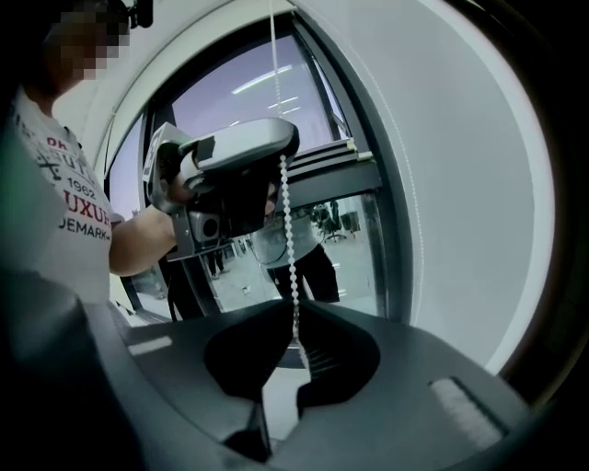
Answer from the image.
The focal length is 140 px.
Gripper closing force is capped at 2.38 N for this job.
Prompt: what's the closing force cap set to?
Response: 2.38 N

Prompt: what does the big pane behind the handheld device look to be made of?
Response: Glass

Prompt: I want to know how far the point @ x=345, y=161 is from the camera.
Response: Around 11.6 inches.

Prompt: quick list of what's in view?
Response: A beaded cord, a dark-framed window, a person in a printed white t-shirt, a handheld device, pale walls and the dark gripper at the bottom.

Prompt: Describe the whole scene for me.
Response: This is a wide-angle indoor view beside a dark-framed window, with a beaded cord hanging down toward the gripper's opening. A person on the left, face pixelated, is holding a grey and black device. The glass shows ceiling lights and what looks like an office interior.

